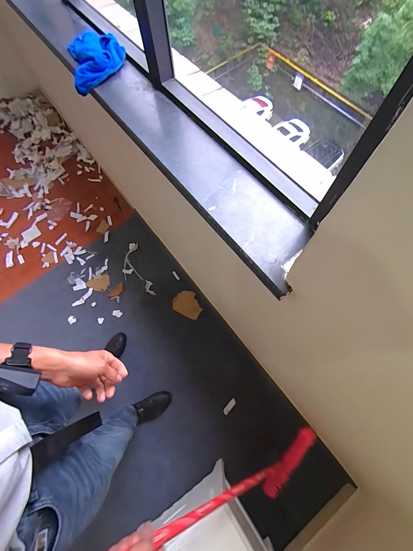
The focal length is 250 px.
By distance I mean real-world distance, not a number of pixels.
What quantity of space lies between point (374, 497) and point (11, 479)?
3.715ft

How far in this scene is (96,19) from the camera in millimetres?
746

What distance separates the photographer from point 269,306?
1182mm

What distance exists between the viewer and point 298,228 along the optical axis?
505 millimetres

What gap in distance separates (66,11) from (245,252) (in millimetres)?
993

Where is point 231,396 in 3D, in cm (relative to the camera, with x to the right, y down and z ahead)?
(12.6, 61.7, 125.1)

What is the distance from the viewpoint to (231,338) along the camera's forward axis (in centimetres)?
131.4

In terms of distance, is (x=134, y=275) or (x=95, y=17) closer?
(x=95, y=17)

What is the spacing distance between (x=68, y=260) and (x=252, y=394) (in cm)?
133.0

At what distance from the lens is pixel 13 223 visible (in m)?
1.631

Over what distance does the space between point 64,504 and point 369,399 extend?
104.9 centimetres

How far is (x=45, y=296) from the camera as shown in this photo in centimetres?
149.8

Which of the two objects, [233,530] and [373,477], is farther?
[373,477]

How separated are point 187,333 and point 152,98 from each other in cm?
107.2

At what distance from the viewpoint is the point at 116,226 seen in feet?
5.235

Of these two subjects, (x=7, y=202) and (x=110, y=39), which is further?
(x=7, y=202)

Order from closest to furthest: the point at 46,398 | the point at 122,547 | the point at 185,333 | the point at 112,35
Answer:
1. the point at 122,547
2. the point at 46,398
3. the point at 112,35
4. the point at 185,333

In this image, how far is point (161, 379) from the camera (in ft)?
4.216

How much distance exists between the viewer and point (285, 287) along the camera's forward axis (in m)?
0.456

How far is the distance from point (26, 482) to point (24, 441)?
0.051 m

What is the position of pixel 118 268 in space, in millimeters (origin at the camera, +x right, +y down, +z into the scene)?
(-538, -40, 1507)

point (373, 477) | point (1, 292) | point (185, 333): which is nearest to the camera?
point (373, 477)

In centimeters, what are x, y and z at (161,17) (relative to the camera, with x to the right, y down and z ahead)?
(-10.3, -59.9, 57.3)
